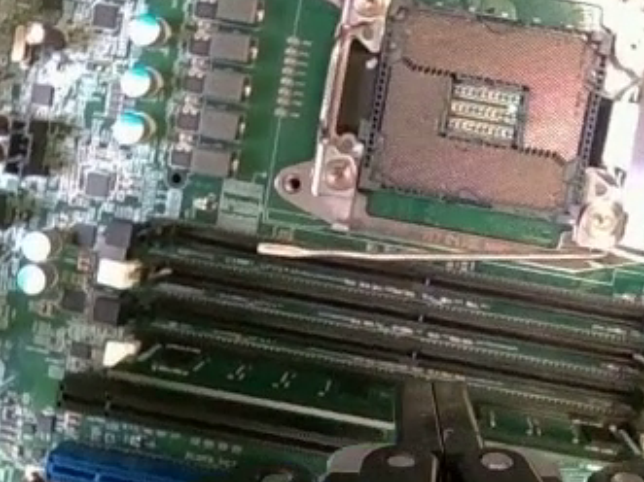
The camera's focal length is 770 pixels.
**Question:** What is the distance between the camera and the ram at <240, 399>?
A. 33.2 cm
B. 12.6 cm
C. 20.4 cm
**Answer:** C

**Question:** Depth estimate for the spot at <191, 72>, please.
A. 9.2 cm
B. 21.0 cm
C. 13.9 cm
**Answer:** B

**Question:** Camera distance of the bare CPU socket at <481, 103>?
A. 20.1 cm
B. 9.6 cm
**Answer:** A

**Question:** Depth of the spot at <300, 327> from the viewer?
A. 33.4 cm
B. 21.1 cm
C. 13.3 cm
**Answer:** B

**Question:** How far from the camera would you say the spot at <232, 121> is?
A. 85.9 cm
B. 41.7 cm
C. 20.3 cm
D. 177.0 cm
**Answer:** C

**Question:** How far does the spot at <69, 325> lie from the point of view of this shot?
A. 22.3 cm
B. 13.3 cm
**Answer:** A

**Question:** What depth does the camera see the spot at <425, 189> at?
A. 70.7 cm
B. 20.4 cm
C. 38.0 cm
**Answer:** B

